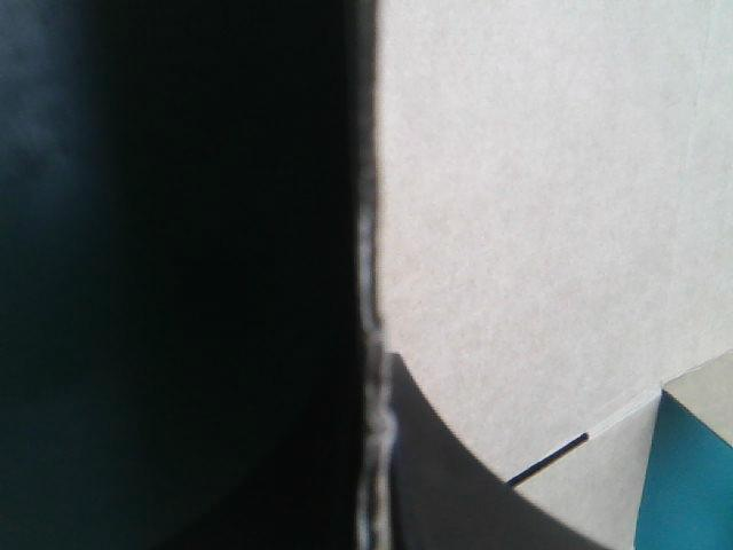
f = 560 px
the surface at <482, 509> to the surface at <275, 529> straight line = 0.9 inches
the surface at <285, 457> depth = 3.1 inches
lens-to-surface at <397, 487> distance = 2.8 inches
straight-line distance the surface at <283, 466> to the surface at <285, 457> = 0.1 inches
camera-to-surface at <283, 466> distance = 3.0 inches
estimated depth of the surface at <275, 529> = 2.4 inches
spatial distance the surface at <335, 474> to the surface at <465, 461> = 0.7 inches
